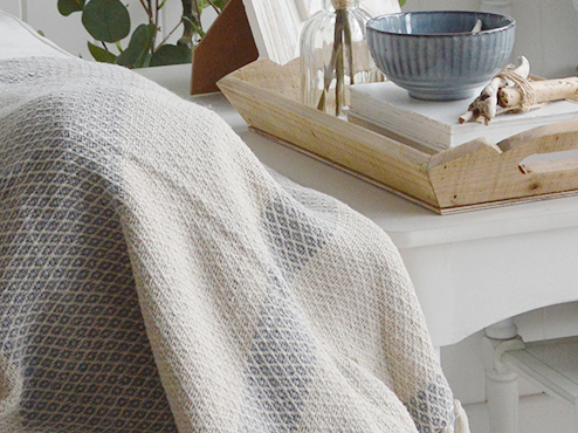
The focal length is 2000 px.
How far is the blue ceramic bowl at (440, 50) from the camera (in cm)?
173.5
